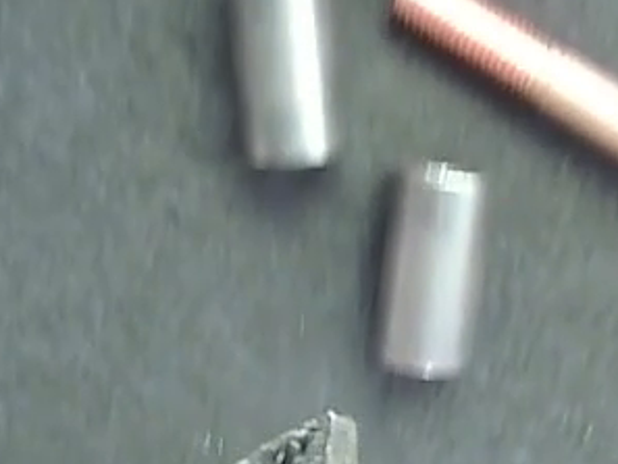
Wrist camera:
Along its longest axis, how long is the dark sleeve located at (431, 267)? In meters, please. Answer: 0.042m
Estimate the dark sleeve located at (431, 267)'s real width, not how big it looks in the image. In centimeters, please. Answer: 1.9cm
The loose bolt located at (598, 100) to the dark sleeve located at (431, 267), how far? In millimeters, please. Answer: 42mm
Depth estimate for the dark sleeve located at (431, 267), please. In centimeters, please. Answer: 17.8cm
